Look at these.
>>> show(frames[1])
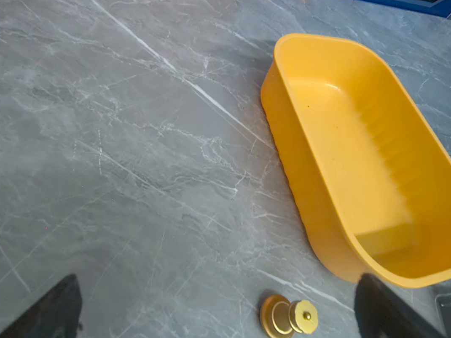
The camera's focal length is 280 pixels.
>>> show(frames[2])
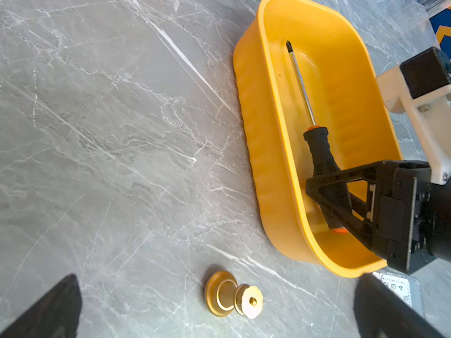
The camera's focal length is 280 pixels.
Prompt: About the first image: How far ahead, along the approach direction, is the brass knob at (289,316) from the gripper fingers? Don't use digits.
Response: Fifty-four millimetres

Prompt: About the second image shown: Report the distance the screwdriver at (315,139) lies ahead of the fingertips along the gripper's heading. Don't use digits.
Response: One hundred ninety-one millimetres

